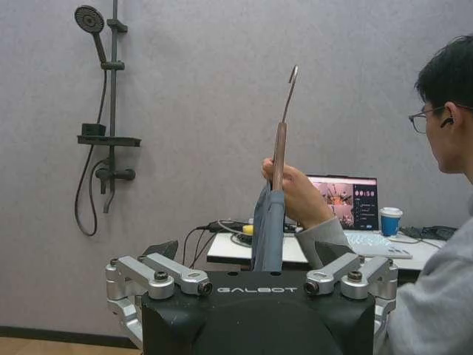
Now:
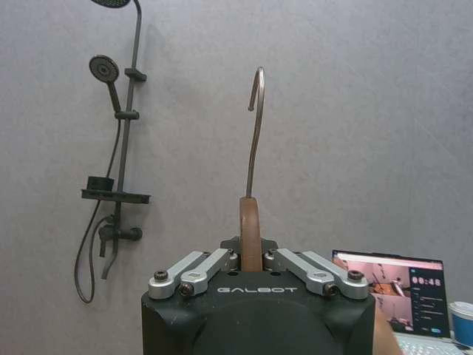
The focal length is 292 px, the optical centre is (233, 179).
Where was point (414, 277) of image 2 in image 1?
[356, 191]
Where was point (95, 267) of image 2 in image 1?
[96, 204]
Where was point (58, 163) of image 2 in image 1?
[46, 112]
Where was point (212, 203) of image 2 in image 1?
[196, 143]
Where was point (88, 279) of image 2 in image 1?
[88, 216]
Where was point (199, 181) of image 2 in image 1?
[184, 125]
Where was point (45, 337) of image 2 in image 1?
[53, 268]
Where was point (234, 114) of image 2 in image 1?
[213, 64]
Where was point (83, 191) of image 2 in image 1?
[78, 137]
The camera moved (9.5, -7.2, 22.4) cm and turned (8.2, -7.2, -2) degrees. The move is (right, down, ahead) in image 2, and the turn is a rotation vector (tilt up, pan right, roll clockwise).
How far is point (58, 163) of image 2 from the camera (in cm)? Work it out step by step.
Same point in image 1: (46, 112)
Lens distortion: small
With the camera's turn undone = (46, 112) rotated by (-8.2, 7.2, 2) degrees = (99, 153)
Disparity in x = 99 - 58 = 41 px
Pixels from centre = 99 - 233 = -134 px
Depth = (focal length · move right - pixels from centre · move ahead) / disparity = (292 · 9.5 - (-134) · 22.4) / 41 = (2774 - (-3001.6)) / 41 = 5775.6 / 41 = 140.9 cm
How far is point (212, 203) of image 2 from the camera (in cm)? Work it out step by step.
Same point in image 1: (196, 143)
Lens distortion: small
With the camera's turn undone = (196, 143) rotated by (-8.2, 7.2, 2) degrees = (234, 185)
Disparity in x = 234 - 212 = 22 px
Pixels from centre = 234 - 233 = 1 px
Depth = (focal length · move right - pixels from centre · move ahead) / disparity = (292 · 9.5 - 1 · 22.4) / 22 = (2774 - 22.4) / 22 = 2751.6 / 22 = 125.1 cm
